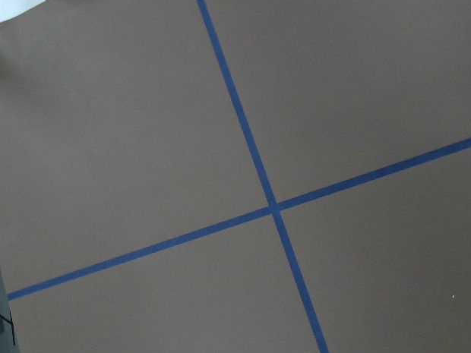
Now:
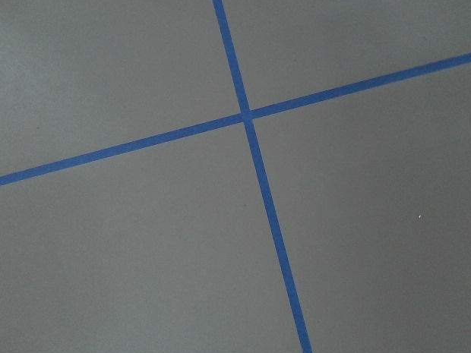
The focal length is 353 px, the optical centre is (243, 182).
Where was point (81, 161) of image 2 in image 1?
[137, 255]
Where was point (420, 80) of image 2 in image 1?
[439, 163]
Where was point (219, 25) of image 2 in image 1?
[245, 129]
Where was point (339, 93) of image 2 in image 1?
[359, 182]
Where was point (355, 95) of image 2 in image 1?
[375, 182]
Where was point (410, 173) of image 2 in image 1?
[437, 255]
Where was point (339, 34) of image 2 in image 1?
[355, 126]
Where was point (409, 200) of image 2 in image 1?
[439, 282]
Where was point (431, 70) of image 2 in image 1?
[450, 153]
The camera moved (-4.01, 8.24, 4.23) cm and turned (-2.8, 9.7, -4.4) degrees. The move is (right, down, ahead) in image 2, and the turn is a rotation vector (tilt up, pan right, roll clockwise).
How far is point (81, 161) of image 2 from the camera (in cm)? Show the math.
Match in image 1: (137, 255)
Lens distortion: small
Corrected for the turn = (137, 255) rotated by (2.8, -9.7, 4.4) degrees = (64, 230)
Parallax in y = 230 − 161 = 69 px
Pixels from centre = 230 − 182 = 48 px
Depth = (focal length × move down − pixels from centre × move ahead) ÷ parallax = (353 × 8.24 − 48 × 4.23) ÷ 69 = (2908.72 − 203.04) ÷ 69 = 2705.68 ÷ 69 = 39.2 cm
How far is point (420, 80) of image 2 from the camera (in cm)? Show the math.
Match in image 1: (439, 163)
Lens distortion: small
Corrected for the turn = (439, 163) rotated by (2.8, -9.7, 4.4) degrees = (369, 160)
Parallax in y = 160 − 80 = 80 px
Pixels from centre = 160 − 182 = -22 px
Depth = (focal length × move down − pixels from centre × move ahead) ÷ parallax = (353 × 8.24 − (-22) × 4.23) ÷ 80 = (2908.72 − (-93.06)) ÷ 80 = 3001.78 ÷ 80 = 37.5 cm
